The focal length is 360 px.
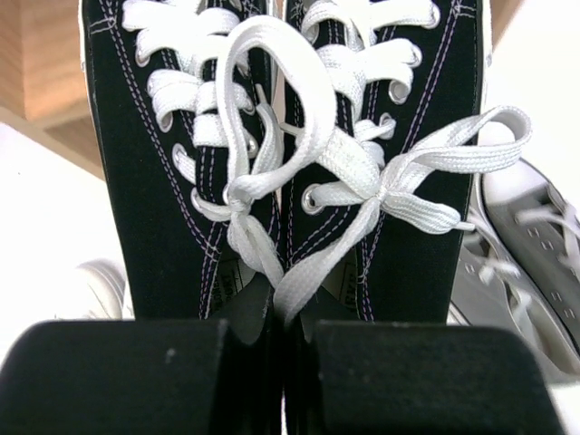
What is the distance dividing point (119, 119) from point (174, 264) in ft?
0.201

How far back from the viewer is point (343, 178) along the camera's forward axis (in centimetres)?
11.1

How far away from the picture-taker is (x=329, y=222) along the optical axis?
0.396 feet

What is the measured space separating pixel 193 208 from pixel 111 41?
0.233ft

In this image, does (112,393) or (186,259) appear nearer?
(112,393)

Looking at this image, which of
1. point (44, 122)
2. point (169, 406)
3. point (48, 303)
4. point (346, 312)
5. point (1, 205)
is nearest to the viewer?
point (169, 406)

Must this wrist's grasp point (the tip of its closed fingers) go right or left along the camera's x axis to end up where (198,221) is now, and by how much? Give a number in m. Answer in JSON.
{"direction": "left", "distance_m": 0.032}

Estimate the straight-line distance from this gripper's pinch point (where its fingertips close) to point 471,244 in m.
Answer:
0.261

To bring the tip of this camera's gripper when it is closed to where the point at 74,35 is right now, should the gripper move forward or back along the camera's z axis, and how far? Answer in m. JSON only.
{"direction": "forward", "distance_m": 0.131}

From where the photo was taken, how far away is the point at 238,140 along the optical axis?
0.118m

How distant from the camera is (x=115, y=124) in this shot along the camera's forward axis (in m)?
0.140

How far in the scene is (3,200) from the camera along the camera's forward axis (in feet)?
1.643

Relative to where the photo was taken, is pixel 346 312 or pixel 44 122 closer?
pixel 346 312

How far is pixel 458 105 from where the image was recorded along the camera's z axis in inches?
5.19

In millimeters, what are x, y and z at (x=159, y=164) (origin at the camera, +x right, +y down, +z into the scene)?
(-52, -22, 140)

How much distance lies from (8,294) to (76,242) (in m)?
0.109

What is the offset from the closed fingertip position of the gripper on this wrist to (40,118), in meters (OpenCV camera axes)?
(-0.187, -0.095, 0.118)

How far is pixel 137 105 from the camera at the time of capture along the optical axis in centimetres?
13.7

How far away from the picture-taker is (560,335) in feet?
0.998

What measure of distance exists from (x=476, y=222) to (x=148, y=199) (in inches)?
12.16

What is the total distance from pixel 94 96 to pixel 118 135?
0.058ft

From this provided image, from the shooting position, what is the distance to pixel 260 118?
12.6 cm

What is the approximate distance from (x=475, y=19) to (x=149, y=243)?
0.153 m

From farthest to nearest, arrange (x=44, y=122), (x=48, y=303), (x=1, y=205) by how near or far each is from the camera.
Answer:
(x=1, y=205) > (x=48, y=303) > (x=44, y=122)

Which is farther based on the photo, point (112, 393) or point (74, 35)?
point (74, 35)

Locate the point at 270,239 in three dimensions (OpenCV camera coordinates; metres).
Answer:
(-0.007, 0.007, 0.124)

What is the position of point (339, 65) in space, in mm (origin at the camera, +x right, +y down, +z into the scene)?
(17, -52, 121)
